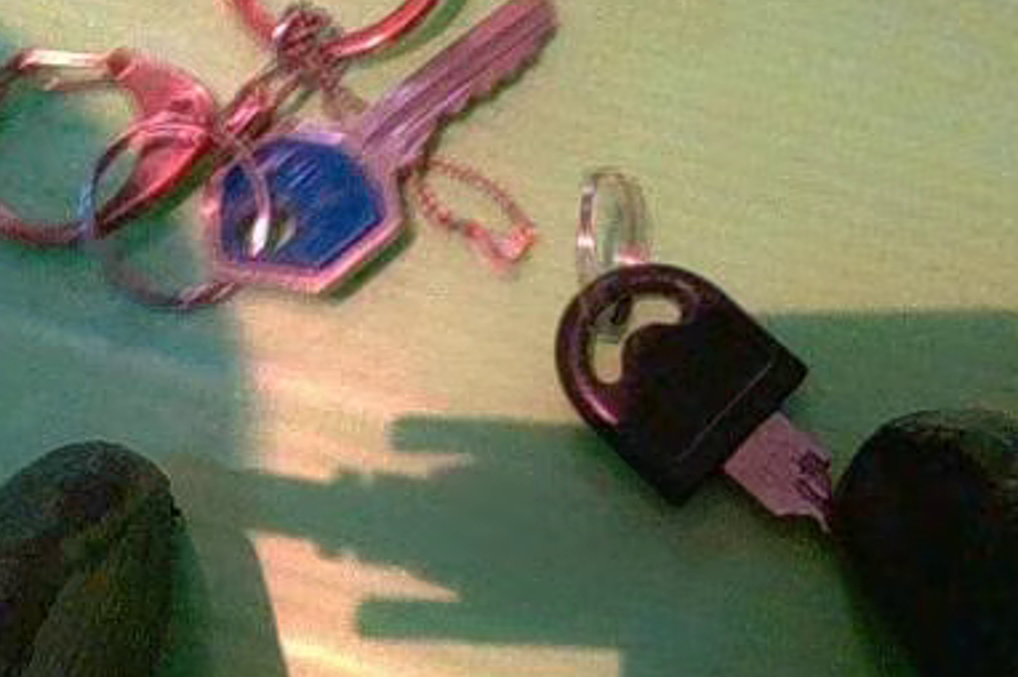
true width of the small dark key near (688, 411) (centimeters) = 1.9
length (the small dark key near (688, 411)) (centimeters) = 3.2
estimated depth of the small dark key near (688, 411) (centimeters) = 10.3
